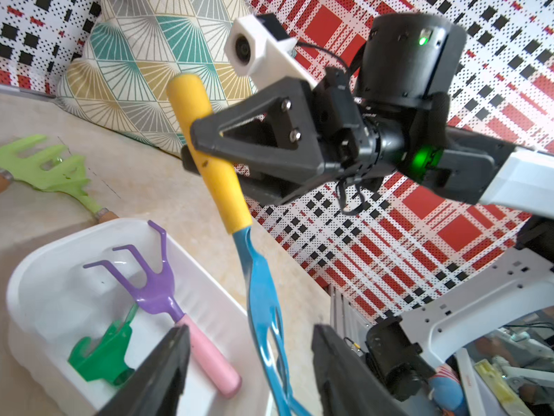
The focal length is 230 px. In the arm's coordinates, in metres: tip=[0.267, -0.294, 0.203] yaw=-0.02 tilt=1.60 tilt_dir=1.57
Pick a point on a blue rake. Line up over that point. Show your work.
Blue rake: at (219, 170)
Going straight down, the gripper lands: below the picture
Gap right in the picture ~ -0.040 m
Gap up in the picture ~ 0.073 m
Picture right, in the arm's axes = (cos(yaw), sin(yaw)) = (cos(-0.02), sin(-0.02)) = (1.000, -0.020)
Picture up, in the arm's axes = (-sin(yaw), cos(yaw)) = (0.020, 1.000)
Move = gap right * picture right + gap up * picture up = -0.040 * (1.000, -0.020) + 0.073 * (0.020, 1.000) = (-0.039, 0.074) m
Goal = tip + move = (0.267, -0.294) + (-0.039, 0.074) = (0.228, -0.220) m
Length of the move = sqrt((-0.039)**2 + 0.074**2) = 0.084 m
Lined up before the move (within 0.02 m)? 0.084 >= 0.02, so no
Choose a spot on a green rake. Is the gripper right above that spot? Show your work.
Green rake: at (104, 353)
Going straight down, the gripper lands: below the picture
Gap right in the picture ~ -0.036 m
Gap up in the picture ~ 0.075 m
Picture right, in the arm's axes = (cos(yaw), sin(yaw)) = (cos(-0.02), sin(-0.02)) = (1.000, -0.020)
Picture up, in the arm's axes = (-sin(yaw), cos(yaw)) = (0.020, 1.000)
Move = gap right * picture right + gap up * picture up = -0.036 * (1.000, -0.020) + 0.075 * (0.020, 1.000) = (-0.034, 0.076) m
Goal = tip + move = (0.267, -0.294) + (-0.034, 0.076) = (0.233, -0.218) m
Length of the move = sqrt((-0.034)**2 + 0.076**2) = 0.083 m
Lined up (within 0.02 m)? 0.083 >= 0.02, so no
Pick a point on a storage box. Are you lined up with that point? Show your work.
Storage box: at (32, 266)
Going straight down, the gripper lands: below the picture
Gap right in the picture ~ -0.118 m
Gap up in the picture ~ 0.082 m
Picture right, in the arm's axes = (cos(yaw), sin(yaw)) = (cos(-0.02), sin(-0.02)) = (1.000, -0.020)
Picture up, in the arm's axes = (-sin(yaw), cos(yaw)) = (0.020, 1.000)
Move = gap right * picture right + gap up * picture up = -0.118 * (1.000, -0.020) + 0.082 * (0.020, 1.000) = (-0.116, 0.084) m
Goal = tip + move = (0.267, -0.294) + (-0.116, 0.084) = (0.151, -0.210) m
Length of the move = sqrt((-0.116)**2 + 0.084**2) = 0.143 m
Lined up (within 0.02 m)? 0.143 >= 0.02, so no
